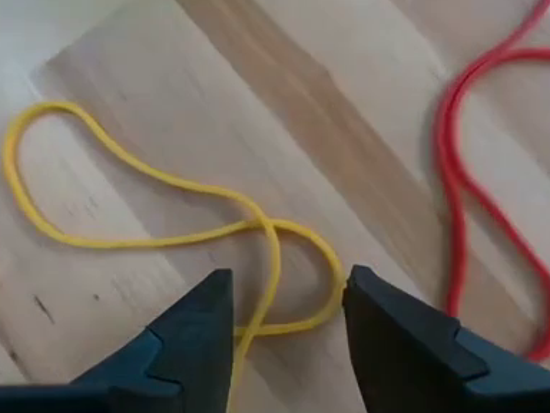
Q: I want to know how far the spot at [466, 208] is from the camera.
A: Roughly 119 millimeters.
Q: So how far away from us is the spot at [351, 122] in this picture?
A: Roughly 120 millimeters.
Q: Checking: how far is the spot at [497, 331] from my camera right now?
A: Roughly 116 millimeters.
Q: Less than 300 millimeters from the camera: is that where the spot at [450, 16] is? Yes or no?
A: Yes.
Q: In this picture, how far from the camera is the spot at [85, 66]?
A: Roughly 119 millimeters.
